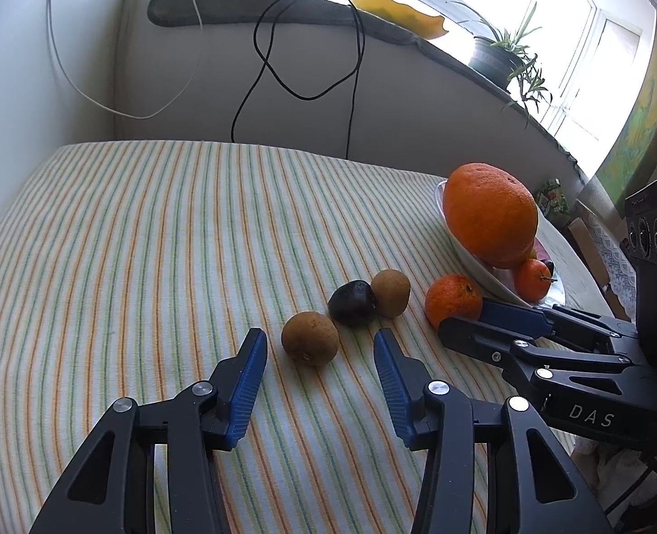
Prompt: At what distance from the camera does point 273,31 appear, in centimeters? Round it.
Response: 29

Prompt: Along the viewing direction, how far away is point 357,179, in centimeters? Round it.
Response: 27

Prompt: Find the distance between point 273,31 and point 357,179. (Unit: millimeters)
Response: 278

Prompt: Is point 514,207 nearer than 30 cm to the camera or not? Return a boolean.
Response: True

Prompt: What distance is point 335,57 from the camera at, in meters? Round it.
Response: 0.35

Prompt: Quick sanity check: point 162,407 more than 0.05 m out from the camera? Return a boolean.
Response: True

